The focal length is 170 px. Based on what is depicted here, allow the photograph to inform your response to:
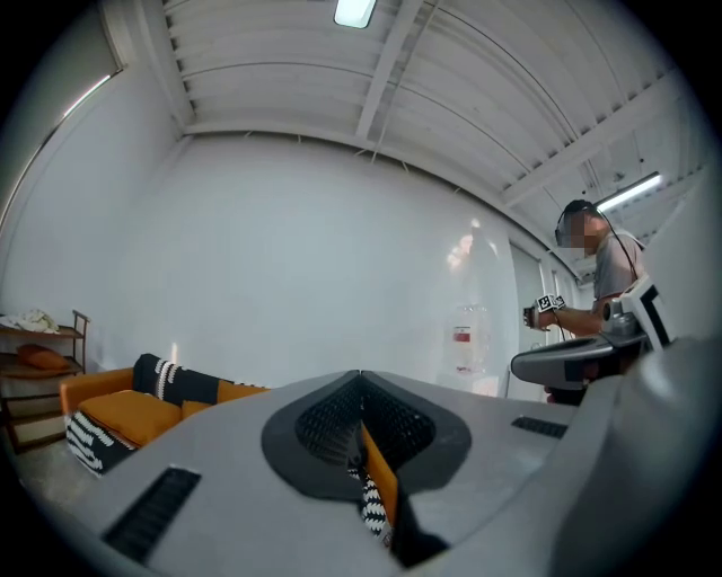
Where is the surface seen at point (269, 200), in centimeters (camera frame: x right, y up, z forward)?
(-67.3, 65.6, 108.5)

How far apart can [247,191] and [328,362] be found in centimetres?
137.4

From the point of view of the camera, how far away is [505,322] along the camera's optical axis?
4.934ft

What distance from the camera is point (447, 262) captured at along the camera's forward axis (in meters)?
1.401

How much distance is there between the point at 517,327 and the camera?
155.6cm

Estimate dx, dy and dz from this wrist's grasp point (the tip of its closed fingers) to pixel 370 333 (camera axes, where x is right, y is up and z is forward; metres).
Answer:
(0.058, -0.240, 0.994)

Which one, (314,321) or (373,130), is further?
(373,130)

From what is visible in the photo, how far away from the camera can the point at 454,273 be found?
55.14 inches

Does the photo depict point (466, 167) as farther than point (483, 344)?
Yes

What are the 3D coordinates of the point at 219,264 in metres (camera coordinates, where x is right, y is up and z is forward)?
(-0.918, 0.160, 0.919)

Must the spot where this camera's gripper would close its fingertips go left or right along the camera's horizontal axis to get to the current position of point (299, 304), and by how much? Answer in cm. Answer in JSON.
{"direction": "left", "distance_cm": 38.6}

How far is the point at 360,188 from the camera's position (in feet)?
4.286

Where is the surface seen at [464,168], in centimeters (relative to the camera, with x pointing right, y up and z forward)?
(116.8, 136.2, 151.2)

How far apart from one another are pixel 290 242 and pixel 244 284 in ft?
1.321

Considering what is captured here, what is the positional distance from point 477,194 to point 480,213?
0.233 meters

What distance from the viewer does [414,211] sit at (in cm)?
141.2

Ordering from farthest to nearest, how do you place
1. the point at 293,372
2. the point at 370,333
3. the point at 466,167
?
the point at 466,167 > the point at 370,333 > the point at 293,372

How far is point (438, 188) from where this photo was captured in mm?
1581

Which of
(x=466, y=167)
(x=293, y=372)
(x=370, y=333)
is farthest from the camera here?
(x=466, y=167)

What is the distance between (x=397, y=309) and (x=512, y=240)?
7.136ft

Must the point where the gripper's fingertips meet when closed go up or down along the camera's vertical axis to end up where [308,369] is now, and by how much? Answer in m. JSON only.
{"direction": "down", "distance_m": 0.438}

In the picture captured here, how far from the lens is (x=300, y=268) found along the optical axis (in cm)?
106.1

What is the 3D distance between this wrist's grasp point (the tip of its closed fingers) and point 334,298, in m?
0.989

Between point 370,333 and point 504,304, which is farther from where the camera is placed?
point 504,304

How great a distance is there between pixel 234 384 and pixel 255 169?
1574 millimetres

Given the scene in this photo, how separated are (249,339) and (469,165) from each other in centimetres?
259.8

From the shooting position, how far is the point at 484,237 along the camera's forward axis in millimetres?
1644
